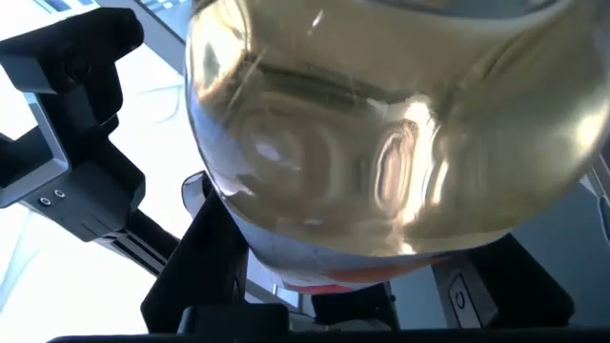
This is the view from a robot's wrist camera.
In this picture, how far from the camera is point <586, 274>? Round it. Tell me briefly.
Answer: About 39 in.
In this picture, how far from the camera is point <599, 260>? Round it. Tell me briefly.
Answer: About 39 in.
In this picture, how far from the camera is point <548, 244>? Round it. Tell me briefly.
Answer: About 44 in.
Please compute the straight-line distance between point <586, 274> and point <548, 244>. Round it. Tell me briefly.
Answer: Approximately 6 in.
